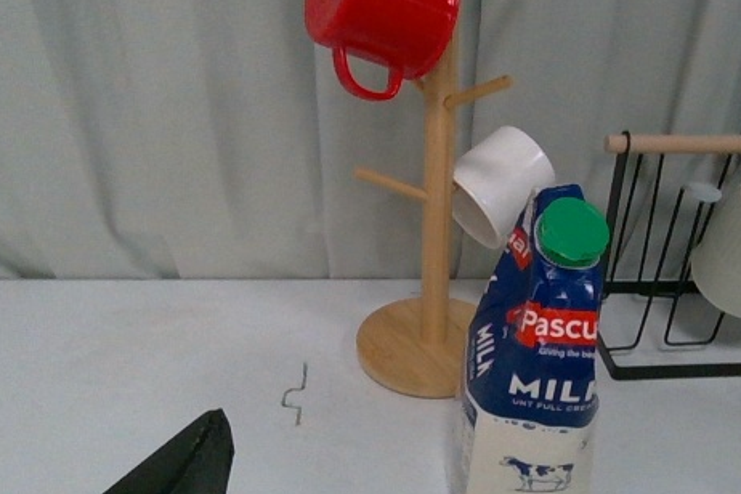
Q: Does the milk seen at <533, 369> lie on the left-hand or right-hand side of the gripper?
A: Right.
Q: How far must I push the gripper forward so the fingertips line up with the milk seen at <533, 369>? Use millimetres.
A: About 146 millimetres.
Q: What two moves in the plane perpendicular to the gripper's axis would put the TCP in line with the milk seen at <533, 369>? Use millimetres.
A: Right: 39 millimetres and down: 104 millimetres.
